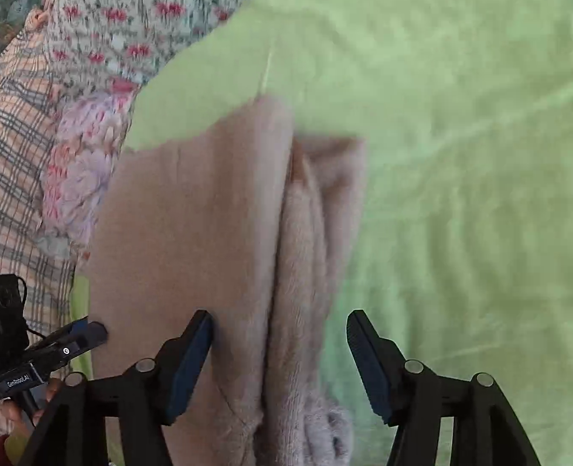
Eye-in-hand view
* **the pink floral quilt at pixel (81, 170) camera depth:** 44 centimetres.
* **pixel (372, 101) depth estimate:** 17 centimetres.
